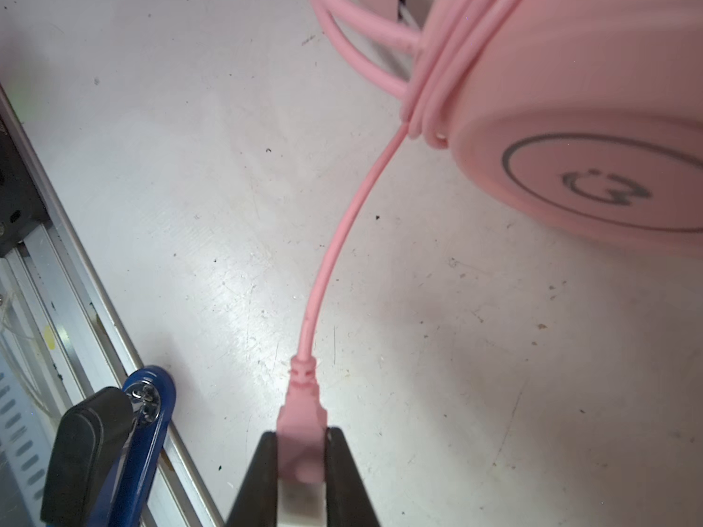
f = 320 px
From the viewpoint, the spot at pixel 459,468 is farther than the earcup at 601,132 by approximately 10.8 cm.
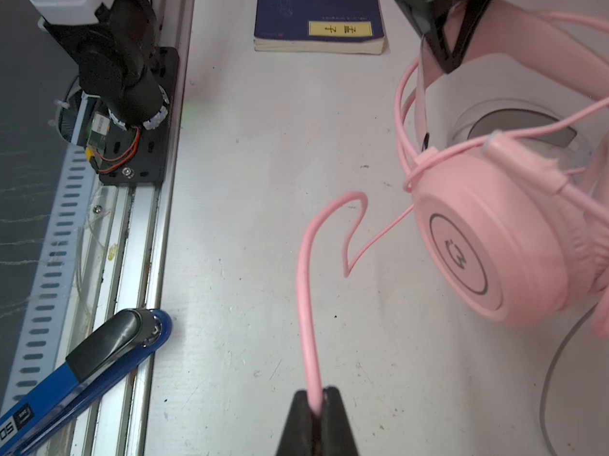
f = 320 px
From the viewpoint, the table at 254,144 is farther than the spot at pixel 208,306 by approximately 6.8 cm.
